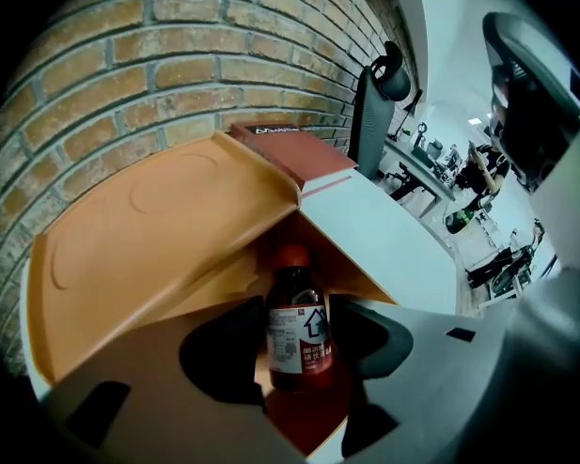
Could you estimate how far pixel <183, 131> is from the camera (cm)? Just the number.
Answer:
20.6
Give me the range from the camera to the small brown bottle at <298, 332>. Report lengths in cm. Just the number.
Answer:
7.4
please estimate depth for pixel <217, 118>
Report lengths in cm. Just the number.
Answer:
23.4
